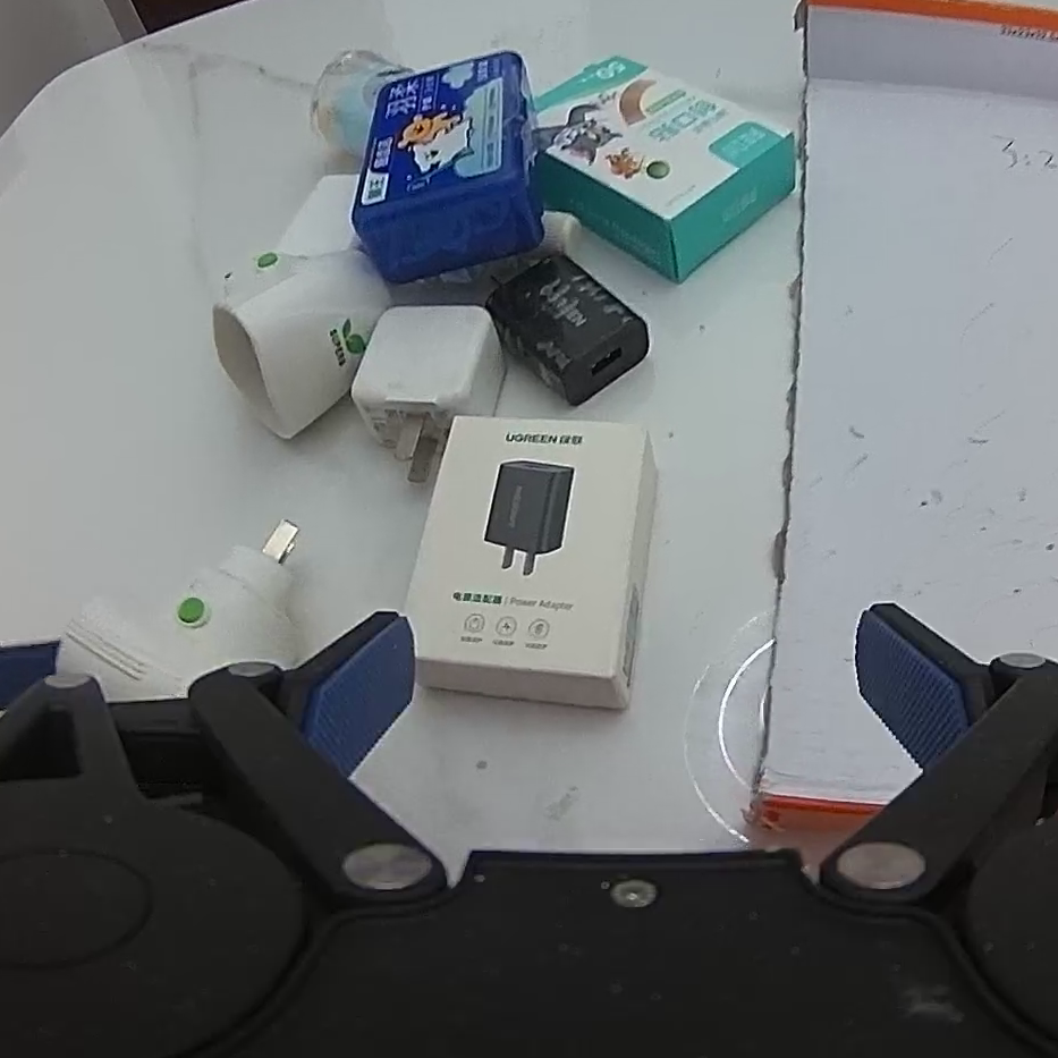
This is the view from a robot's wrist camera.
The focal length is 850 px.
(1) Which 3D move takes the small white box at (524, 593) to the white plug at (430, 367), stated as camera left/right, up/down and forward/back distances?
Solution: 35 mm to the left, 59 mm up, 46 mm forward
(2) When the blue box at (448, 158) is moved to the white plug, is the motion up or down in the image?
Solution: down
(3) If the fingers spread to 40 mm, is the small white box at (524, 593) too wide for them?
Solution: yes
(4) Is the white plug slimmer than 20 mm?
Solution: no
